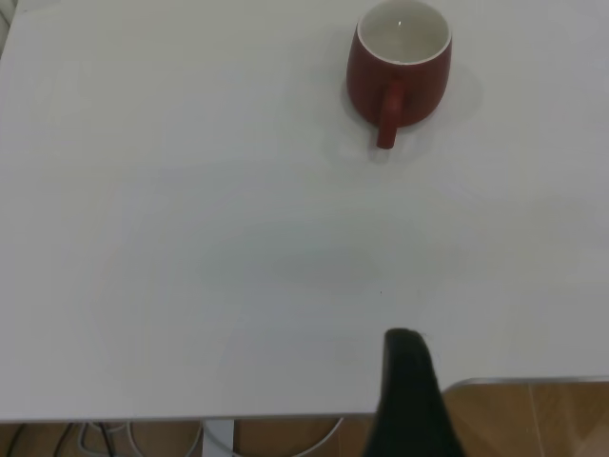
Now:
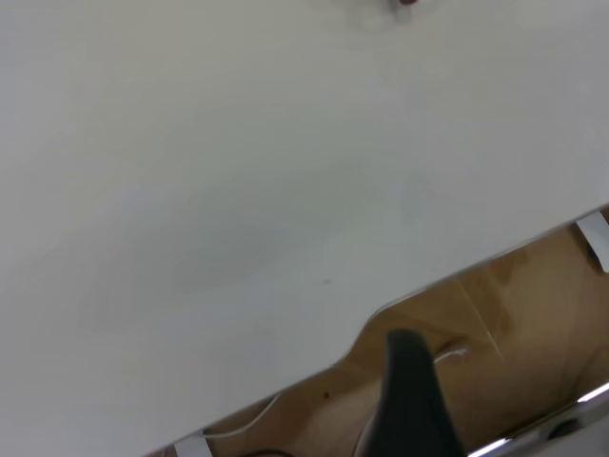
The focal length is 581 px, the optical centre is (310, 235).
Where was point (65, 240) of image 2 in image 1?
[203, 205]
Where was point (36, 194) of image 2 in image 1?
[196, 160]
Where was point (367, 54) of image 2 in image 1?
[530, 146]
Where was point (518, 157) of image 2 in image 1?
out of view
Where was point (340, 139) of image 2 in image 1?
[475, 210]
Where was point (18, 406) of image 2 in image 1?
[108, 325]
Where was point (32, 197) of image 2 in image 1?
[193, 161]
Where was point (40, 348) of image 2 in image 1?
[146, 286]
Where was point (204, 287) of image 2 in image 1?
[302, 290]
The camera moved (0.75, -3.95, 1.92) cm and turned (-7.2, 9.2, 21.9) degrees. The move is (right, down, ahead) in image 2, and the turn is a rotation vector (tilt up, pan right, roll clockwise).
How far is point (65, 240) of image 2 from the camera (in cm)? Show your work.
Same point in image 1: (203, 205)
Lens distortion: small
Without the rotation = (203, 205) rotated by (7.2, -9.2, -21.9) degrees = (85, 193)
Disparity in y = 193 - 240 = -47 px
Pixels from centre = 193 - 235 = -42 px
Depth = (focal length * move down - pixels from centre * move ahead) / disparity = (581 * (-3.95) - (-42) * 1.92) / (-47) = (-2294.95 - (-80.64)) / (-47) = -2214.31 / (-47) = 47.1 cm
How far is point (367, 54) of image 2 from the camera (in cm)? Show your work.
Same point in image 1: (530, 146)
Lens distortion: small
Without the rotation = (530, 146) rotated by (7.2, -9.2, -21.9) degrees = (375, 18)
Disparity in y = 18 - 54 = -36 px
Pixels from centre = 18 - 235 = -217 px
Depth = (focal length * move down - pixels from centre * move ahead) / disparity = (581 * (-3.95) - (-217) * 1.92) / (-36) = (-2294.95 - (-416.64)) / (-36) = -1878.31 / (-36) = 52.2 cm
